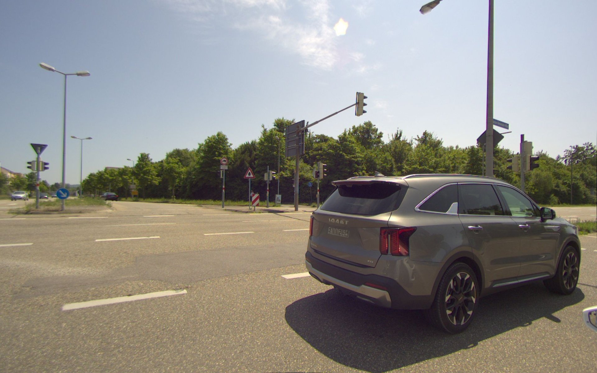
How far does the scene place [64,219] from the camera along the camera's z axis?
41.1 ft

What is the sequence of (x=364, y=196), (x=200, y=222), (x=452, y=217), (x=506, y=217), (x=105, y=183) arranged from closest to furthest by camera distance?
(x=364, y=196) < (x=452, y=217) < (x=506, y=217) < (x=200, y=222) < (x=105, y=183)

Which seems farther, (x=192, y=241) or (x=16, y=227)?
(x=16, y=227)

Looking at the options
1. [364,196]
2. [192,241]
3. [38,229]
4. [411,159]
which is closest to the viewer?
[364,196]

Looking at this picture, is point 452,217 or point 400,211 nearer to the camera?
point 400,211

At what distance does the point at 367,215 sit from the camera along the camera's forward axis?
2862mm

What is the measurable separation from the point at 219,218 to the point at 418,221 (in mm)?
12321

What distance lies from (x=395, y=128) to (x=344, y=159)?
57.2 feet

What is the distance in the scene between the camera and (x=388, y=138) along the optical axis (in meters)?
46.8

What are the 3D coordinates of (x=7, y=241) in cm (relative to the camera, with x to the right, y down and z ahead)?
(-730, 128, 763)

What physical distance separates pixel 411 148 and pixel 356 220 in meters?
47.9

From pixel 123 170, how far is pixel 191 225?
57.0m

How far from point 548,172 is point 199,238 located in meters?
64.8

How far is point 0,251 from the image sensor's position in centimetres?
659

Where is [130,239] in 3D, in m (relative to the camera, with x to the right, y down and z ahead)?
(-4.72, 1.35, 8.47)

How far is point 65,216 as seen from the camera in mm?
13592

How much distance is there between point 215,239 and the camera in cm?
847

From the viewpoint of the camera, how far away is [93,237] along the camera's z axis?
864 centimetres

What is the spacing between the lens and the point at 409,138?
47.9 m

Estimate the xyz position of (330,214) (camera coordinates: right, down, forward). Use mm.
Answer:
(271, 224, 2787)

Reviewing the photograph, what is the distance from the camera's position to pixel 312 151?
146ft

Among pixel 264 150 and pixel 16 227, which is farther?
pixel 264 150

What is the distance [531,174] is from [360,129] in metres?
32.4
